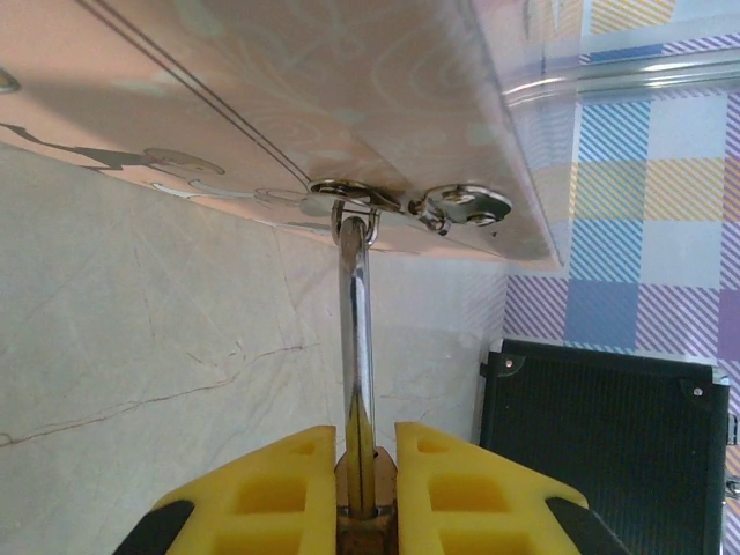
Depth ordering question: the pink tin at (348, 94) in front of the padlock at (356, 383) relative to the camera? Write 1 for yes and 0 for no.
1

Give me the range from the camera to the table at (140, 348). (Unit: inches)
The table at (140, 348) sits about 4.2in away.

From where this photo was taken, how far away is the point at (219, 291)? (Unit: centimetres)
Looks like 13.0cm.

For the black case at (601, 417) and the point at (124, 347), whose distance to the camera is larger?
The black case at (601, 417) is the farther one.

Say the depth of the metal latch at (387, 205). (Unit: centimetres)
I'd estimate 8.0cm.

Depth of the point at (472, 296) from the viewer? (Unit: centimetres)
It's roughly 42.8cm from the lens.

